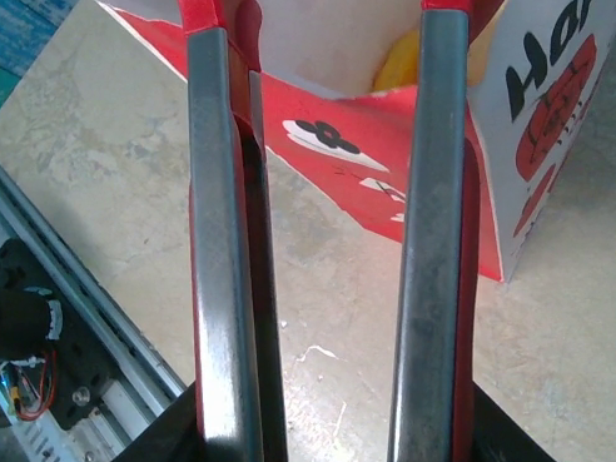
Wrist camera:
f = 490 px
Q: between point (138, 311) and point (99, 8) which is further from camera
A: Point (99, 8) is deeper.
Q: Let me know the depth of point (351, 299).
A: The depth is 14.1 in.
Q: What is the distance between the camera and point (82, 458)?
A: 16.5 in, roughly.
Q: Say which is more distant from the camera: point (236, 134) or point (349, 344).
A: I'd go with point (349, 344).
Q: Could you estimate how far point (341, 352) is from the camera?
A: I'd say 13.9 in.
Q: How far is point (236, 134) located from point (341, 352)?
A: 11.7 in or so.
Q: Measure the straight-line distance from point (351, 299) to point (99, 8).
A: Approximately 17.2 in.
